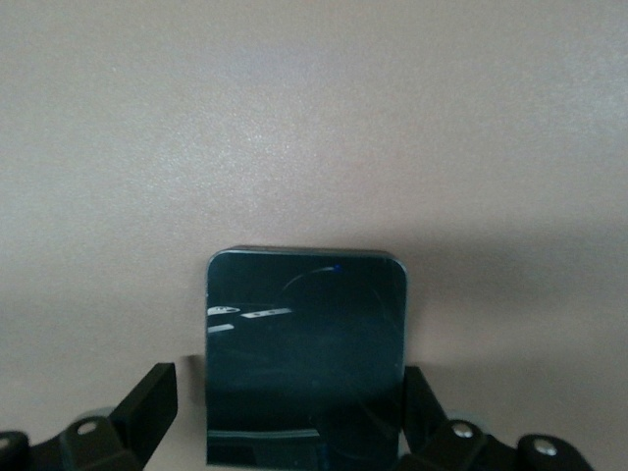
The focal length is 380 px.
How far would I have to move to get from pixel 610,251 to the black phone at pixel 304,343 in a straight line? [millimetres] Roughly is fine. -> About 118 millimetres.
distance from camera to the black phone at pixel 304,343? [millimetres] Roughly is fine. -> About 140 millimetres.
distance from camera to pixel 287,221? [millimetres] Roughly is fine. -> About 152 millimetres.
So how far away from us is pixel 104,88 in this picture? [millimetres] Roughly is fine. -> About 157 millimetres.
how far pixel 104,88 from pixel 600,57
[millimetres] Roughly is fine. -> About 193 millimetres.
